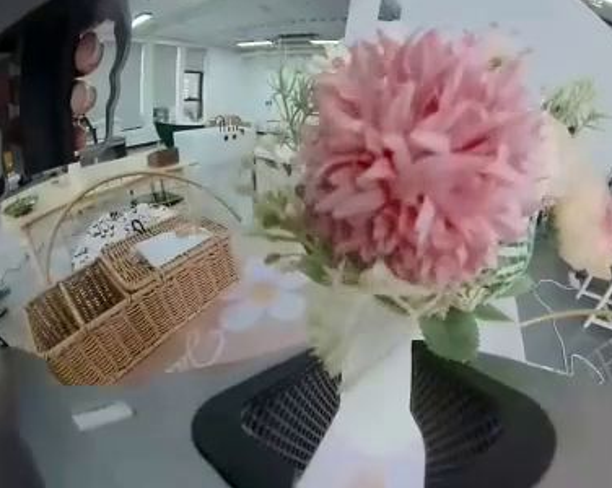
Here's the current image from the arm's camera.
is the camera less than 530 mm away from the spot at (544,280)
No.
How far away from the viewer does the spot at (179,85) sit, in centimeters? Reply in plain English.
The spot at (179,85) is at a depth of 591.5 cm.
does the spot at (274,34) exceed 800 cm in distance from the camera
No.
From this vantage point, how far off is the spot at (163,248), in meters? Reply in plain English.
The range from the camera to the spot at (163,248) is 0.351 m.
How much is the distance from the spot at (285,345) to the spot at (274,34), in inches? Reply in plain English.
The segment joining the spot at (285,345) and the spot at (274,34) has a length of 265.9 in.
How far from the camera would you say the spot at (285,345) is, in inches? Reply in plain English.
The spot at (285,345) is at a depth of 13.2 in.
